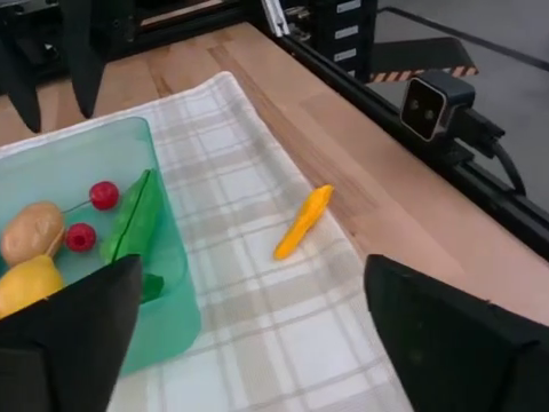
What depth does the camera see the green pod at 130,223 at?
about 10.4 inches
How far must I translate sideways so my jaws align with the green pod at 130,223?
left: 3.0 inches
